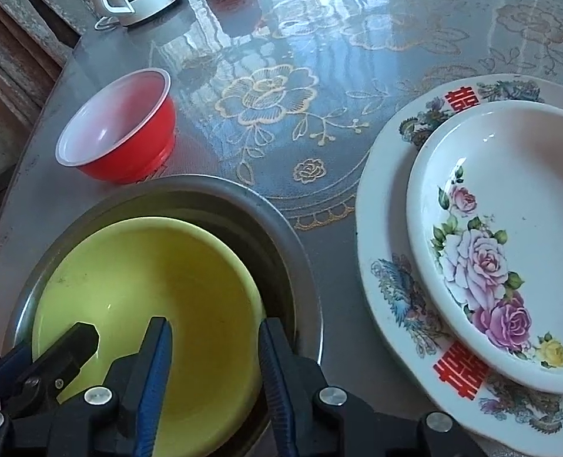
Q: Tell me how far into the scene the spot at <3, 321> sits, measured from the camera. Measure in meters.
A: Its depth is about 0.24 meters.
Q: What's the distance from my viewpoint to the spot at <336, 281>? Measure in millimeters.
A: About 189 millimeters.
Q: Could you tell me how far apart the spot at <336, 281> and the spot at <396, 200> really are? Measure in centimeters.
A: I get 5 centimeters.
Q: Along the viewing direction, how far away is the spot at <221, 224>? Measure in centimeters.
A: Depth: 17 centimeters.
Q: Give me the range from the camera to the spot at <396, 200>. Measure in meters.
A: The camera is 0.16 meters from the spot at <396, 200>.
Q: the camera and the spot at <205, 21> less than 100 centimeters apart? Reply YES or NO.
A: YES.
